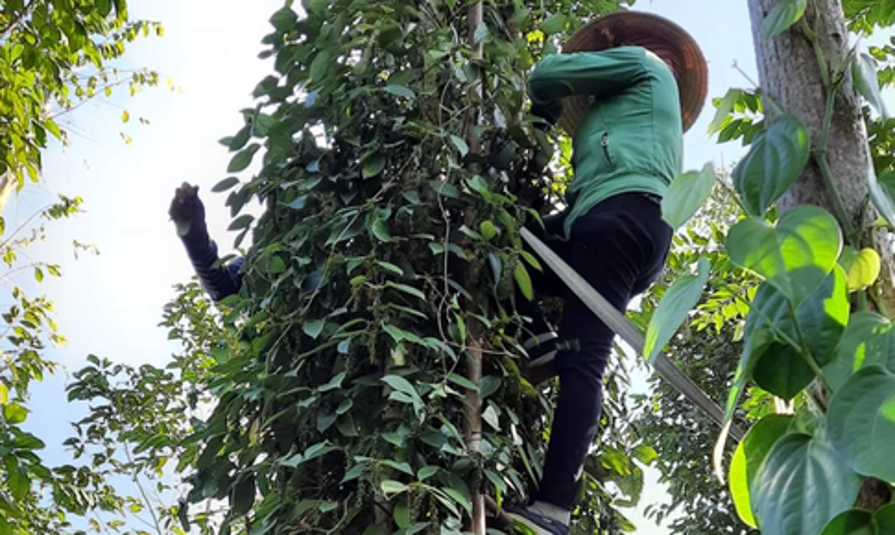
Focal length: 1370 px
Please tell me the depth of the glove near (187, 211) as seen from the camera. Answer: 13.5 feet
How far does the camera sit from pixel (460, 168)? Answer: 11.6 feet
depth of the brown hat near (648, 39) Answer: 13.5 feet
